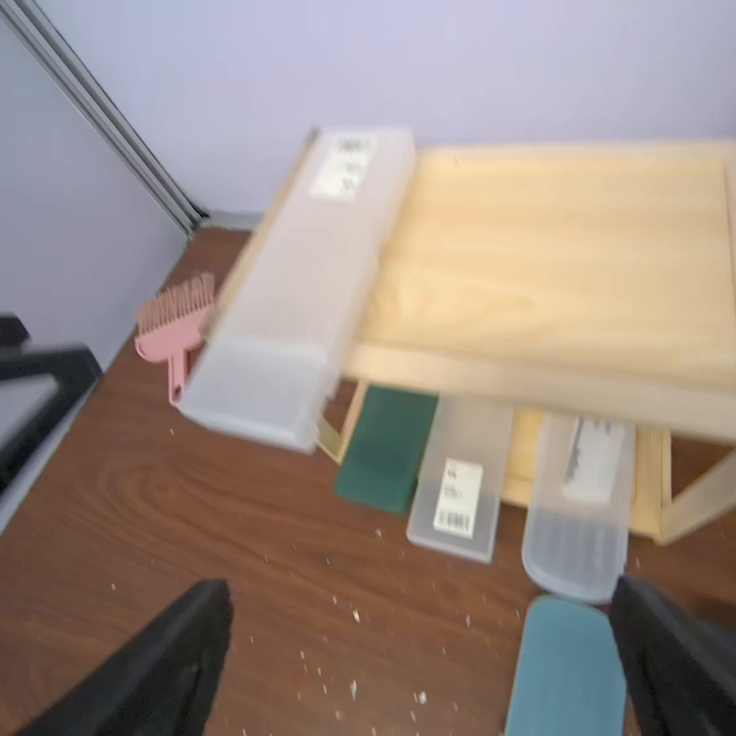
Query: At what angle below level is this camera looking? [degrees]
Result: approx. 54 degrees
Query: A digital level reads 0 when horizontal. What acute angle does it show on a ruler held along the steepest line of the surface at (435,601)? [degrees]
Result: approx. 0 degrees
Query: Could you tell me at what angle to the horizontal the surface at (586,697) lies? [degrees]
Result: approx. 1 degree
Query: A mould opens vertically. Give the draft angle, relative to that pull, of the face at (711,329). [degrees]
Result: approx. 88 degrees
